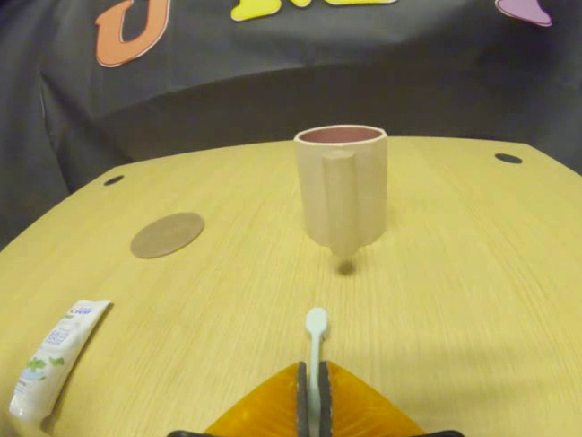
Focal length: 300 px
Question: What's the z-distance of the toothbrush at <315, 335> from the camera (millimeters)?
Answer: Approximately 166 mm

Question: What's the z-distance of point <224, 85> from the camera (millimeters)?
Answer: Approximately 557 mm

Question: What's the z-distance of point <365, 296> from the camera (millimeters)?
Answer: Approximately 197 mm

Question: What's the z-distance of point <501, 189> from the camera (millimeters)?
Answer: Approximately 320 mm

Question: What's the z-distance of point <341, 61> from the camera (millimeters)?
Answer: Approximately 494 mm

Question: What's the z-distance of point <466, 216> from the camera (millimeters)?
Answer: Approximately 273 mm

